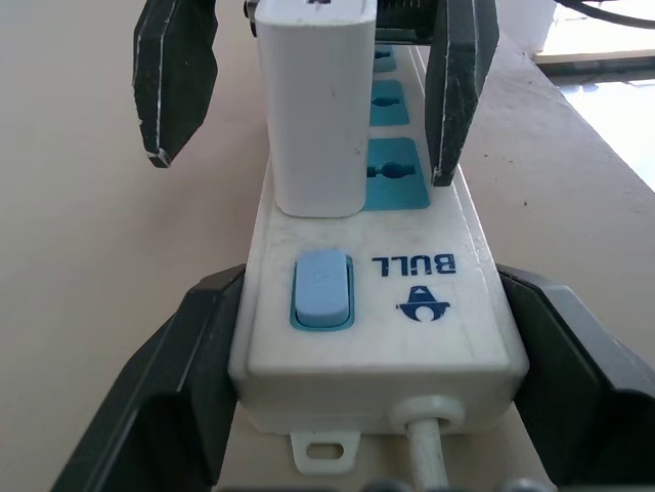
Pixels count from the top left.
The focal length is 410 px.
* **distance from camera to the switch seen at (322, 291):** 0.085 m
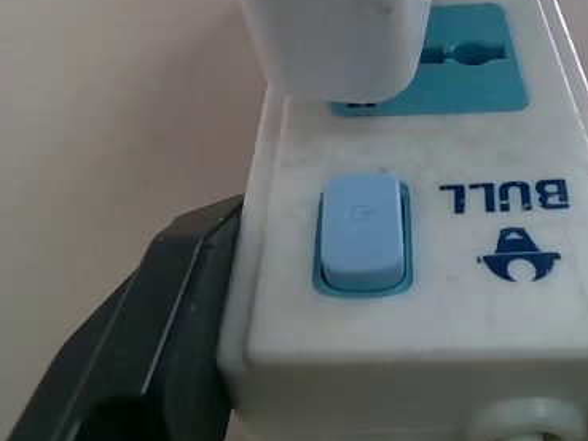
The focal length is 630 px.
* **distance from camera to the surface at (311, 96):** 0.096 m
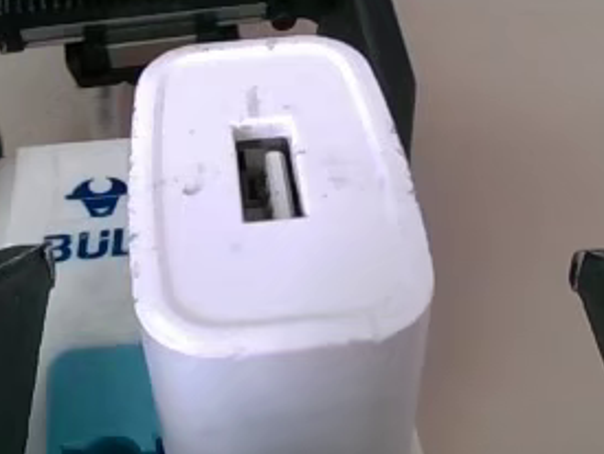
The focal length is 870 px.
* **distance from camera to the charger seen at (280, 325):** 0.075 m
